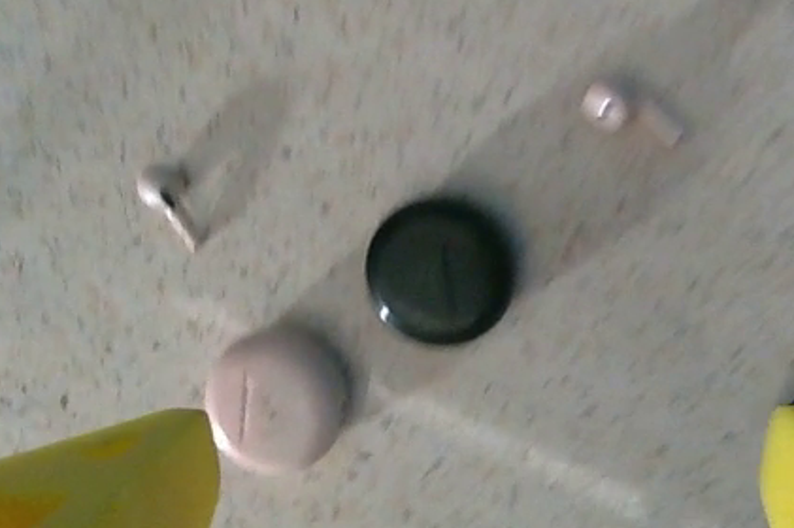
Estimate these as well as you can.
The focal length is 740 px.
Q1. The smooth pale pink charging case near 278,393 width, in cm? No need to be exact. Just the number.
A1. 5

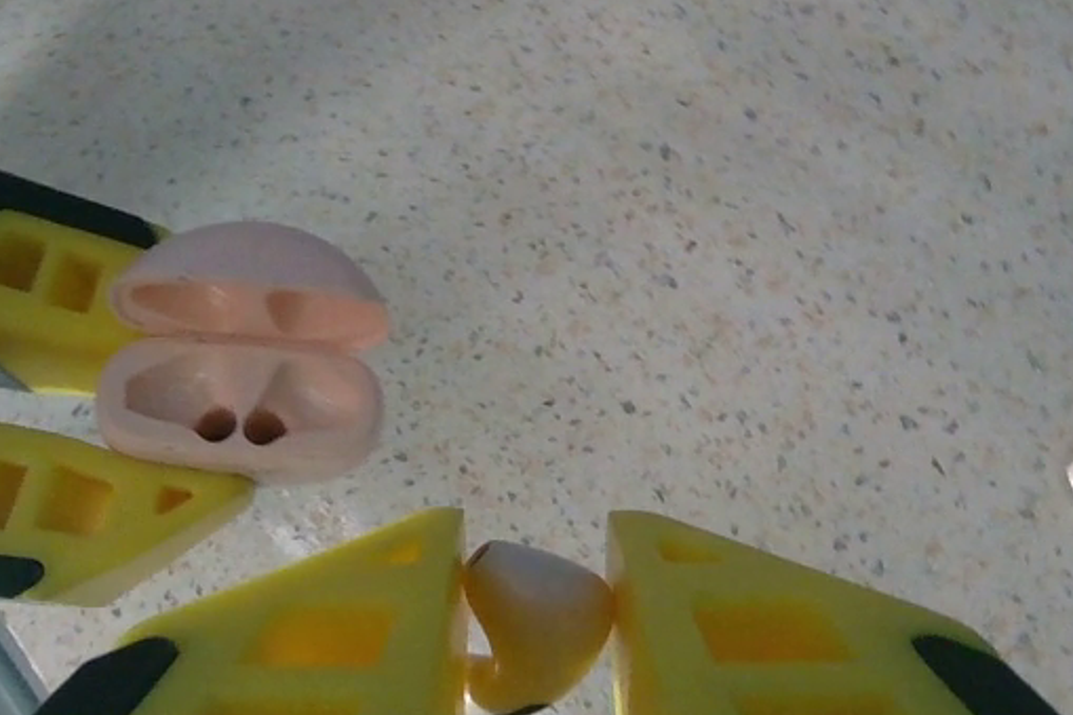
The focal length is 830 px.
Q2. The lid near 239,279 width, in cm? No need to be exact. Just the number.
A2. 2

